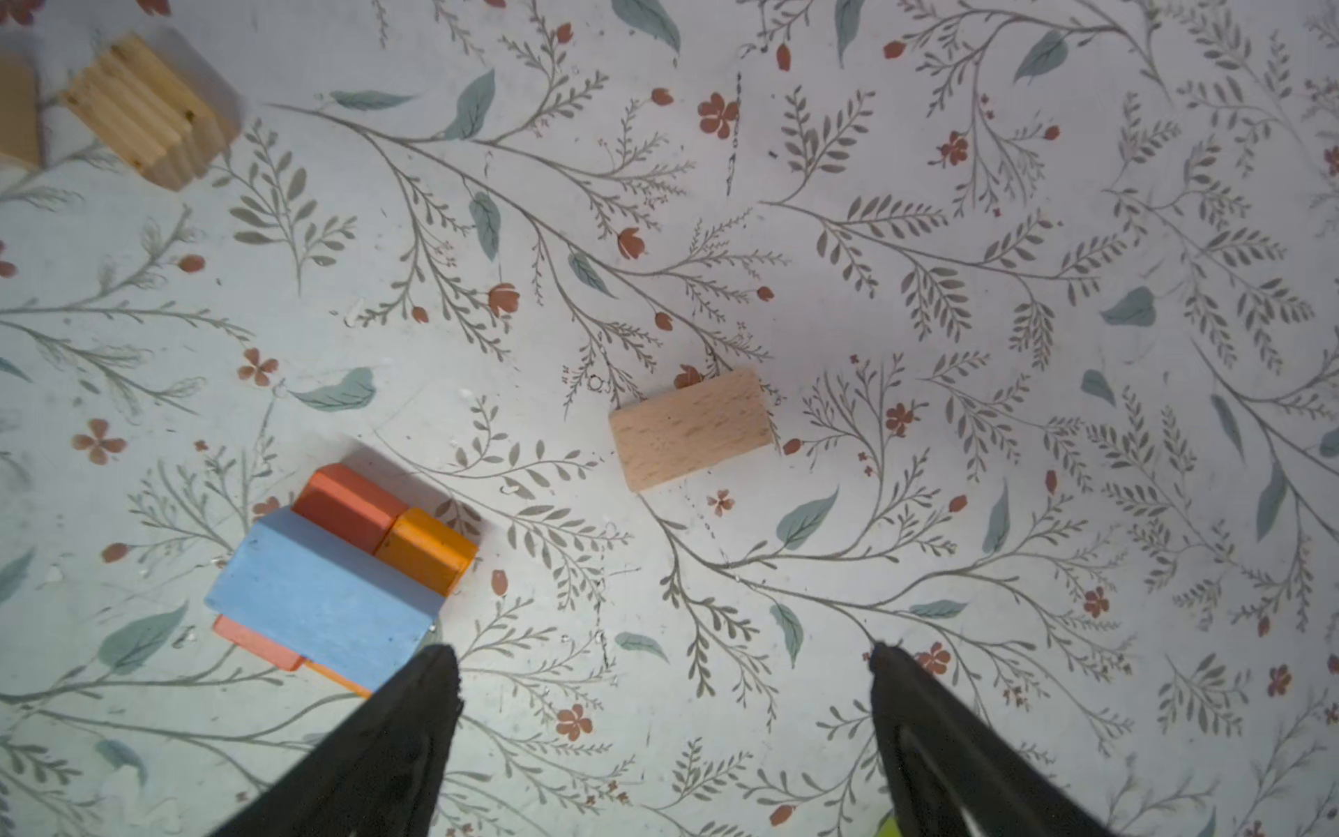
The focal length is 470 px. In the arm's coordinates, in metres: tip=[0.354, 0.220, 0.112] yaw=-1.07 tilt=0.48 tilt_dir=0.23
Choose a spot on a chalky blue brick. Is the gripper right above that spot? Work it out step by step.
Chalky blue brick: pixel (319, 593)
Going straight down, the gripper lands at: (626, 538)
Gap right in the picture ≈ -0.097 m
Gap up in the picture ≈ -0.004 m
Picture right, in the arm's axes = (cos(yaw), sin(yaw)) = (cos(-1.07), sin(-1.07)) = (0.480, -0.877)
Picture up, in the arm's axes = (-sin(yaw), cos(yaw)) = (0.877, 0.480)
Move = gap right × picture right + gap up × picture up = -0.097 × (0.480, -0.877) + (-0.004) × (0.877, 0.480) = (-0.050, 0.083) m
New position = tip + move = (0.354, 0.220) + (-0.050, 0.083) = (0.304, 0.303) m
Distance to move = √((-0.050)² + 0.083²) = 0.097 m
Lined up (within 0.02 m)? 0.097 ≥ 0.02, so no
